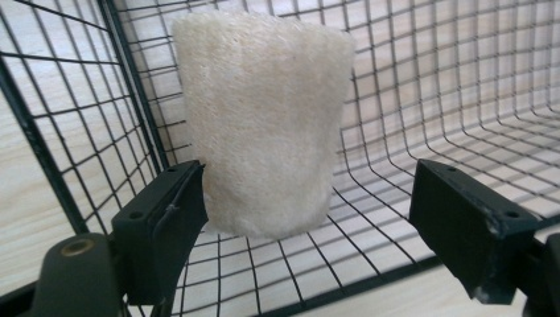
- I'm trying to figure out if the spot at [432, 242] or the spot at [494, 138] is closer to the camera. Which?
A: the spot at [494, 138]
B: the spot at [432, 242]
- B
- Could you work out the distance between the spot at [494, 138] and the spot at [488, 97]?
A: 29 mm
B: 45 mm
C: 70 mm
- A
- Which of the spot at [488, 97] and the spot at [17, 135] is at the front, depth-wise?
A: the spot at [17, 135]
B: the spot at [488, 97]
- A
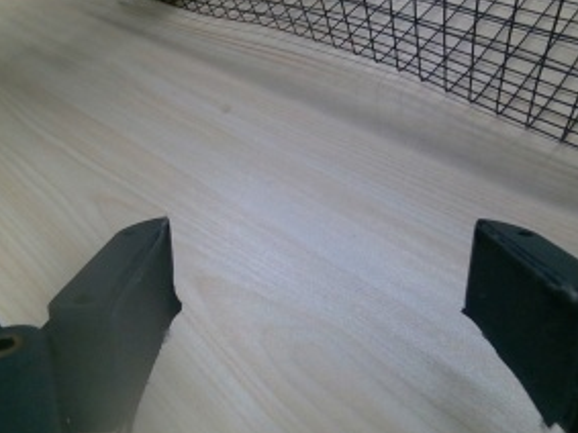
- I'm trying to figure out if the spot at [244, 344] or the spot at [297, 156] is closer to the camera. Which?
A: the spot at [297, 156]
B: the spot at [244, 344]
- B
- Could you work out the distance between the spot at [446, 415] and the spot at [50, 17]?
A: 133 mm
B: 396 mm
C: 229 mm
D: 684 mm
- B
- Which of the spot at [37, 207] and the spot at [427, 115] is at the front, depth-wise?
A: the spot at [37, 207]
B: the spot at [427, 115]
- B
